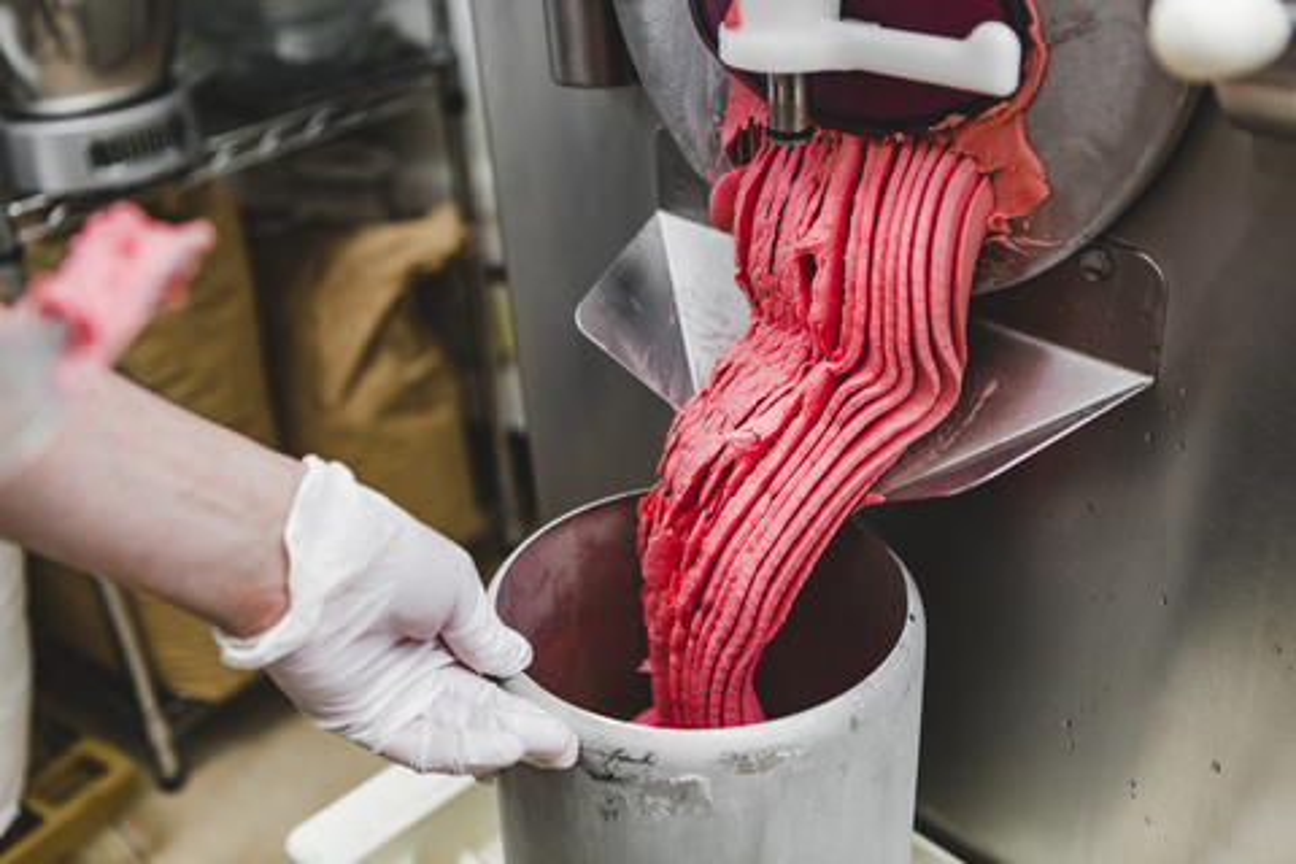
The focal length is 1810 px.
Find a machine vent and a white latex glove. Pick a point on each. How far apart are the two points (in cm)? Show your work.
Machine vent: pixel (139, 147), depth ≈ 151.2 cm
White latex glove: pixel (395, 638), depth ≈ 88.3 cm
Offset across the image ≈ 45.3 cm
Depth offset = 151.2 - 88.3 = 62.9 cm
Total distance = √(offset across the image² + depth offset²) = √(45.3² + 62.9²) = 77.5 cm
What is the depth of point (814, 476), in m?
0.897
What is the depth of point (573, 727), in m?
0.873
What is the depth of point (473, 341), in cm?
204.0
